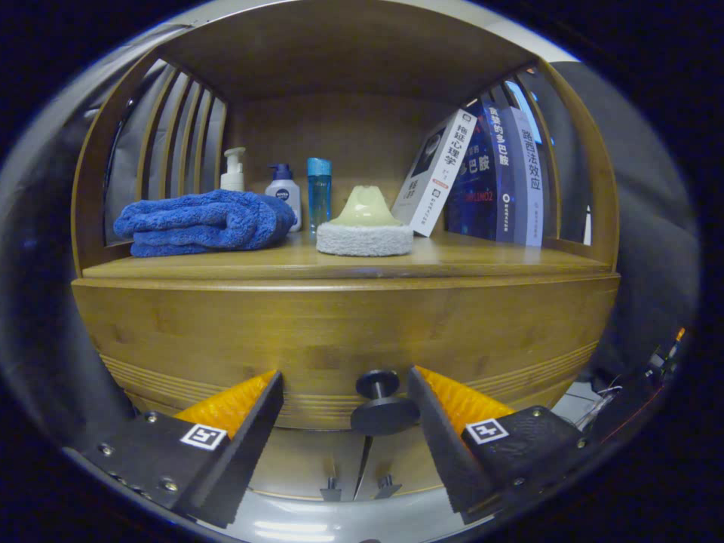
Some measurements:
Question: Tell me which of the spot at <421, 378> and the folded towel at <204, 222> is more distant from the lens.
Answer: folded towel at <204, 222>

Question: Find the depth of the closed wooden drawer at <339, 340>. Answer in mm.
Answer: 133

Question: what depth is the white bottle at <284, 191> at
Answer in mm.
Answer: 369

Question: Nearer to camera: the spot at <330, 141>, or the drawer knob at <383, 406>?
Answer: drawer knob at <383, 406>

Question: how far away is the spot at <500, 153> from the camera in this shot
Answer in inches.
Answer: 10.8

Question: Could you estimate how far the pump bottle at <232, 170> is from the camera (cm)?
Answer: 35.0

